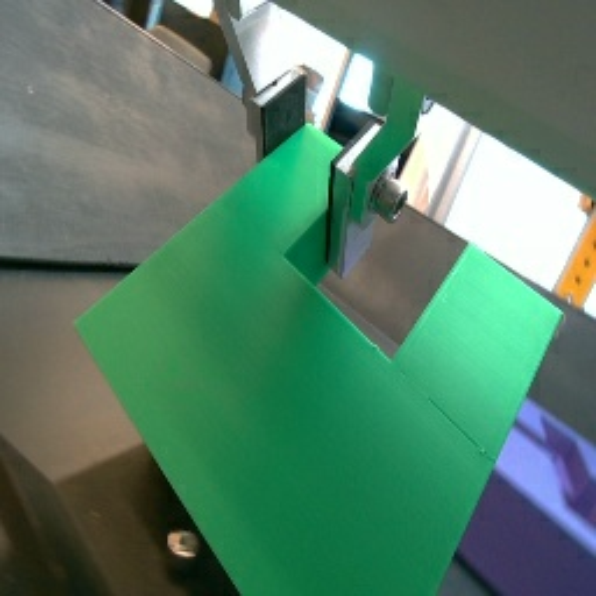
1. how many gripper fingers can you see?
Two
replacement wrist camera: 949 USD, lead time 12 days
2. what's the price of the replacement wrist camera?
949 USD
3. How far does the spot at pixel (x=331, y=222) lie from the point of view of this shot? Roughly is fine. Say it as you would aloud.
Twelve centimetres
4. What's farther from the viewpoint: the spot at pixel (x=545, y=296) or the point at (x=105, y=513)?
The spot at pixel (x=545, y=296)
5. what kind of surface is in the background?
Flat dark grey surfaces
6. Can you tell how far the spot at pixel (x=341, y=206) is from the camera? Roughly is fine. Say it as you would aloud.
Twelve centimetres
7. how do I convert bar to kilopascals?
Multiply the bar value by 100 to get kilopascals.
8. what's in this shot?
A gripper's two fingers are at one edge of a large green part with a rectangular notch, with grey surfaces and a purple object behind it.
